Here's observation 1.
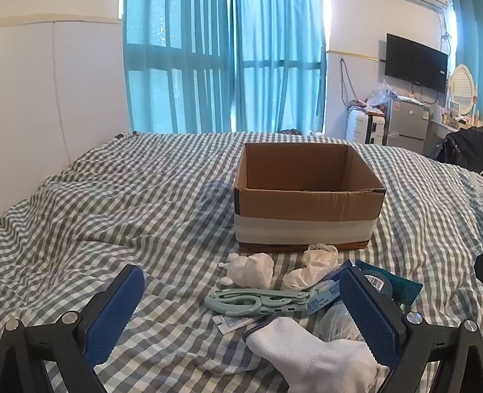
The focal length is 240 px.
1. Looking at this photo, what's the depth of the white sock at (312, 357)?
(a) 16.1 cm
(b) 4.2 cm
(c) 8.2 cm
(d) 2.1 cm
a
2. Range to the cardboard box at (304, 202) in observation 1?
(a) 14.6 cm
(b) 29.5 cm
b
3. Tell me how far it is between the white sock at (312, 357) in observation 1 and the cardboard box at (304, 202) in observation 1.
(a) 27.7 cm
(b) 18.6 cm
b
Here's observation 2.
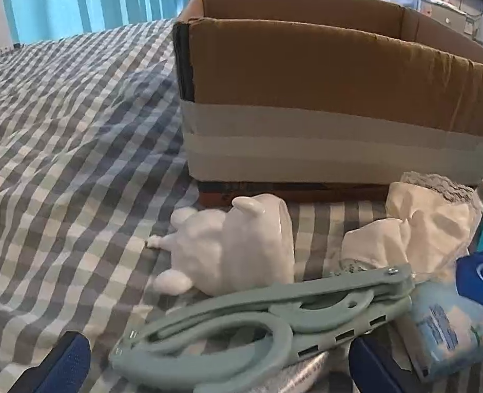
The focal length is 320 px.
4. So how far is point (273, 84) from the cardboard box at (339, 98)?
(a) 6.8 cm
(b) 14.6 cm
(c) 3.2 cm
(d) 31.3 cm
c
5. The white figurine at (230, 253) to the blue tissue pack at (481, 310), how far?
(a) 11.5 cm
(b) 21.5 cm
a
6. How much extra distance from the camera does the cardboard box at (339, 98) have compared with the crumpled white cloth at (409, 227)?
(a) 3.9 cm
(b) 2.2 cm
b
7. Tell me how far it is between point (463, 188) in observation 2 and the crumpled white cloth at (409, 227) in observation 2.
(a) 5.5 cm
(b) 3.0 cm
a
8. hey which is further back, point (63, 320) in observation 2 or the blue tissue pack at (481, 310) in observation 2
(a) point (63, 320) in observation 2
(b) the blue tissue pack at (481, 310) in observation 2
a
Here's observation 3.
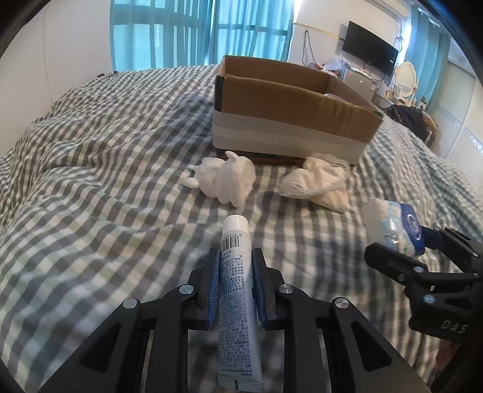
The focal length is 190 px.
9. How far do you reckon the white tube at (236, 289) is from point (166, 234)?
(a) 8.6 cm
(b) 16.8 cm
a
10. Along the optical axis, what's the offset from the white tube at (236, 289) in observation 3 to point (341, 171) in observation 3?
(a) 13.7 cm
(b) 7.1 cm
b
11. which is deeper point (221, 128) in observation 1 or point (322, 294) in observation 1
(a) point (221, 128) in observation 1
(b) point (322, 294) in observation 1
a
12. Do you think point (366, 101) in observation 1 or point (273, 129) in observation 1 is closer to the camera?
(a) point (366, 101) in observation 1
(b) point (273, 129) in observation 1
a
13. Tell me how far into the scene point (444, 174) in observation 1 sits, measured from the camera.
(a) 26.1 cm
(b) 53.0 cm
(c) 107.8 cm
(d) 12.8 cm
b
